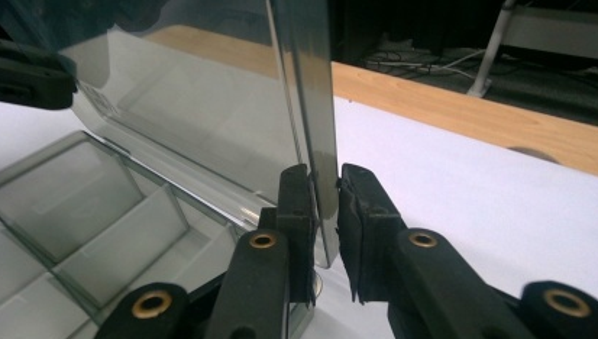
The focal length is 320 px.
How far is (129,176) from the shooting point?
20.0 cm

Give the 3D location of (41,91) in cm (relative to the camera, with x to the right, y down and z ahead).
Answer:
(-14.8, -4.5, 17.8)

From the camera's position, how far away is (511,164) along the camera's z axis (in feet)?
0.736

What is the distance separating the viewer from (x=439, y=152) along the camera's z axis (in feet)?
0.779

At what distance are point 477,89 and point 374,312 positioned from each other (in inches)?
62.02

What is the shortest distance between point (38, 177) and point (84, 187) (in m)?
0.049

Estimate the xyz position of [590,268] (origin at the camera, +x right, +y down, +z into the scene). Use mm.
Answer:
(155, 53, 167)

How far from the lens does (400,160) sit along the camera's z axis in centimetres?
23.4

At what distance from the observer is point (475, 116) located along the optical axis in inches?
11.86

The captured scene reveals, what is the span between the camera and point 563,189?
0.206m

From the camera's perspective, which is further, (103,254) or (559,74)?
(559,74)

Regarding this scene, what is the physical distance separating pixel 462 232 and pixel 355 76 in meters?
0.238

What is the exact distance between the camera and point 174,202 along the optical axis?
0.176 meters

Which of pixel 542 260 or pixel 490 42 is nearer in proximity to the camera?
pixel 542 260

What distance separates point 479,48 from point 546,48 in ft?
1.732

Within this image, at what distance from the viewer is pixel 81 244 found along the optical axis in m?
0.191

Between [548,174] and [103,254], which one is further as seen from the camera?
[548,174]
